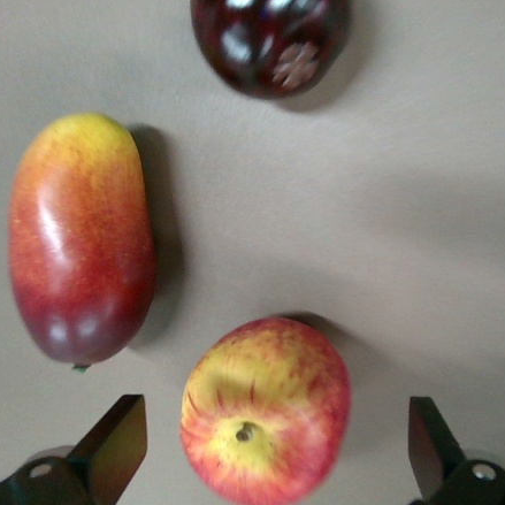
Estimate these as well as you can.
### Looking at the picture, what's the actual width of the mango? Report lengths in cm. Reply in plain English.
Edge to edge, the mango spans 6.2 centimeters.

### How long is the mango, as best you can tell? Report lengths in cm. Reply in plain English.
The object referred to as the mango is roughly 11.3 centimeters long.

### I want to know how far the dark round fruit @ [268, 30] is from the apple @ [264, 411]. Report lengths in cm. Reply in plain English.
In the real scene, the dark round fruit and the apple are separated by 13.8 centimeters, point to point.

### Depth-wise, which is further back, the mango or the dark round fruit? Reply in plain English.
Comparing the mango with the dark round fruit, the object at greater depth is the mango.

